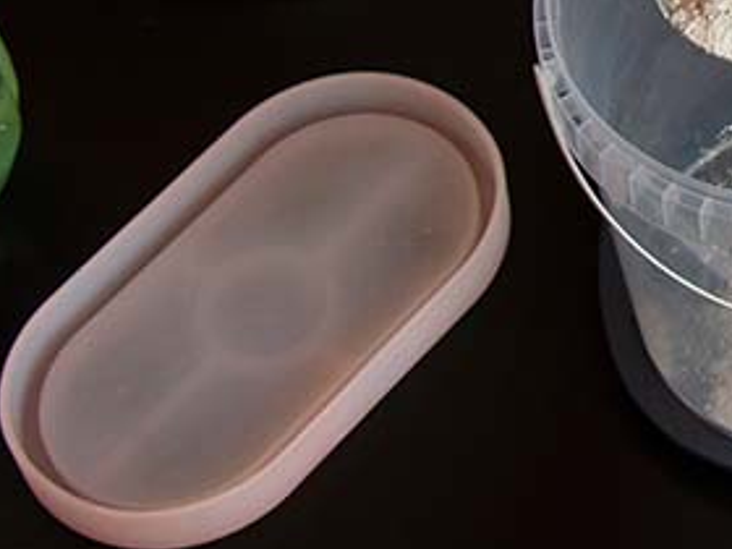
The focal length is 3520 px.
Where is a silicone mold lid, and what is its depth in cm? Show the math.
Pixel: (257, 309)
Edges: (43, 498), (471, 116)
Apparent size = √((471 - 43)² + (498 - 116)²) = 574 px
Actual size ≈ 18.7 cm
Depth = focal length × actual size / apparent size = 3520 × 18.7 / 574 = 114.7 cm
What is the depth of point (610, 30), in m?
1.15
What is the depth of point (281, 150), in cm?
119.0
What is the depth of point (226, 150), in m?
1.19
